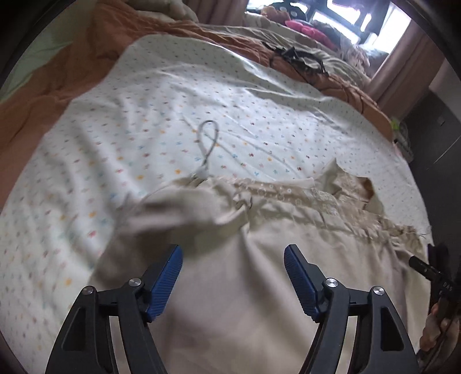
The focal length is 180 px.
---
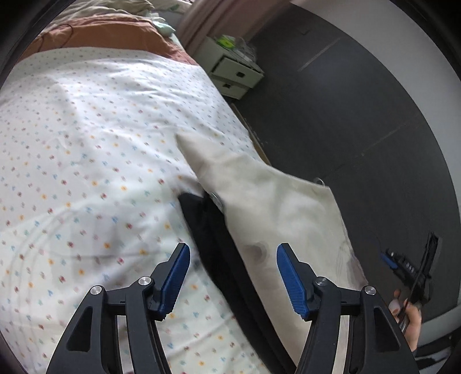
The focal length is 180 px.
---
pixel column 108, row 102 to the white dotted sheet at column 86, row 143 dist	10.7 cm
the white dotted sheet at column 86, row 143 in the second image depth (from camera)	19.1 cm
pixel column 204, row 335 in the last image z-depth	18.0 cm
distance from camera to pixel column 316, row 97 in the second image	93.7 cm
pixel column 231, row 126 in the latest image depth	42.6 cm
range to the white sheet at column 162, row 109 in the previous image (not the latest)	27.1 cm
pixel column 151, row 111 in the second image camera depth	28.4 cm
